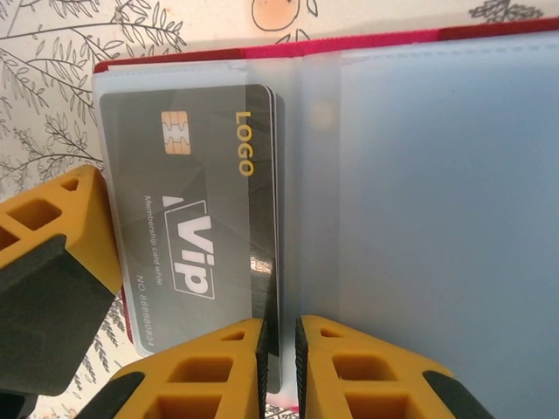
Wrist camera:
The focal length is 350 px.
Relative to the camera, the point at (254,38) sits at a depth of 8.4 cm.
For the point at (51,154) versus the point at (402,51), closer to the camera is the point at (402,51).
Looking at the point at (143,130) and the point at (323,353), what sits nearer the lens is the point at (323,353).
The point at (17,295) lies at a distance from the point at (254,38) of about 8.1 cm.
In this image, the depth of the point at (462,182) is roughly 6.6 cm.
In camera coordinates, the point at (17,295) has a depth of 7.7 cm.
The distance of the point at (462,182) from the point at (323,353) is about 4.4 cm.
